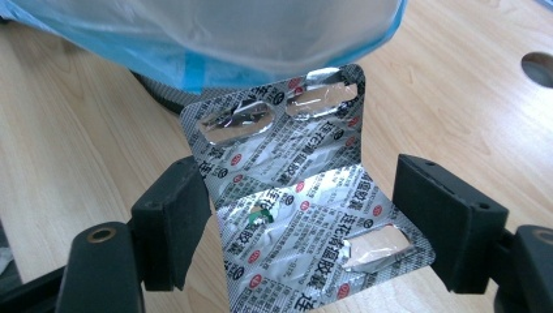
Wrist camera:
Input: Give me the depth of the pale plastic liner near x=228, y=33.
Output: It's 12.9 centimetres away.
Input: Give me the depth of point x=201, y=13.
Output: It's 11.9 centimetres away.
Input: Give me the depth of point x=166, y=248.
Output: It's 7.0 centimetres away.
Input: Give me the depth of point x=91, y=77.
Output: It's 29.1 centimetres away.
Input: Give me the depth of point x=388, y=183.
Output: It's 25.0 centimetres away.
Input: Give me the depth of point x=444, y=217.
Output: It's 7.7 centimetres away.
